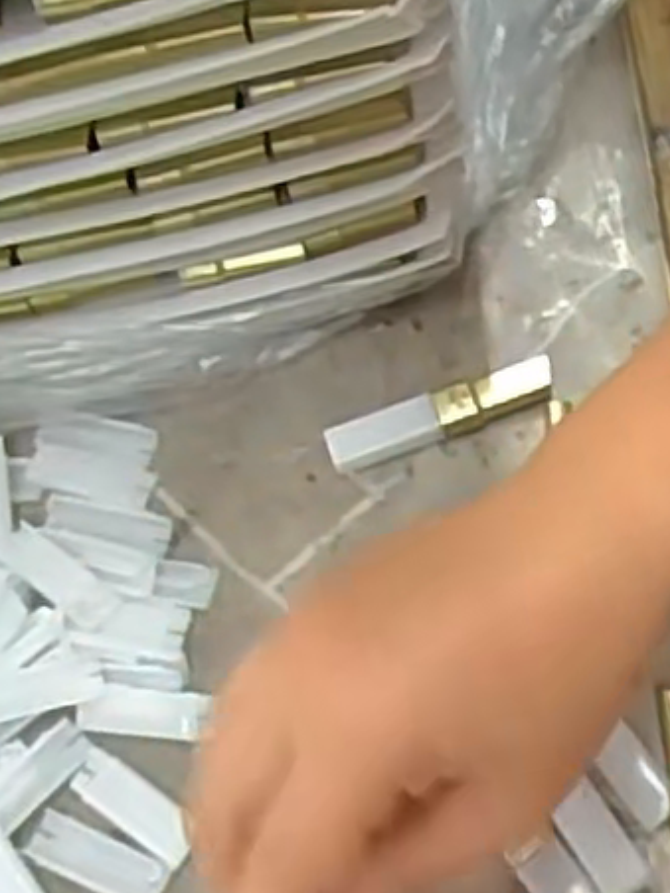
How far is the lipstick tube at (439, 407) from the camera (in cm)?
41.2
